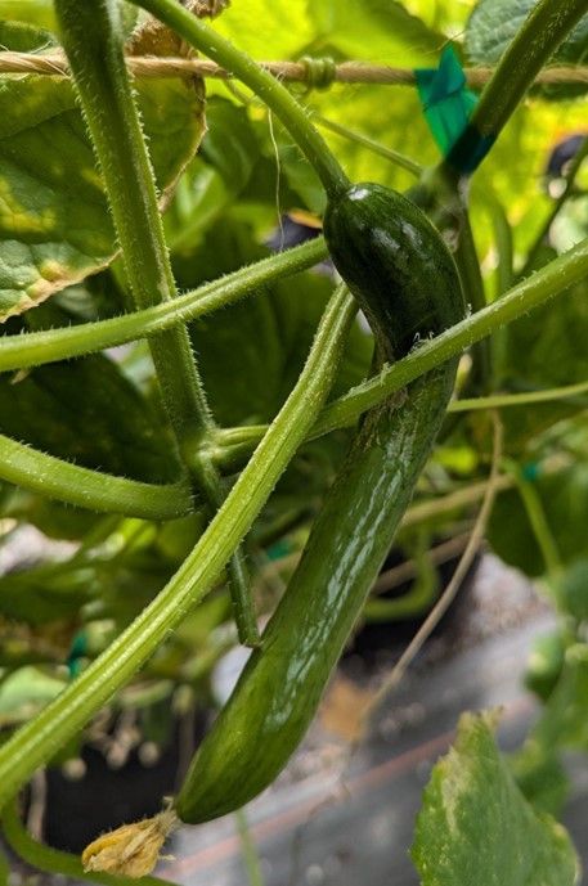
The dark green cucumber near x=346, y=504 is at a depth of 33.1 cm.
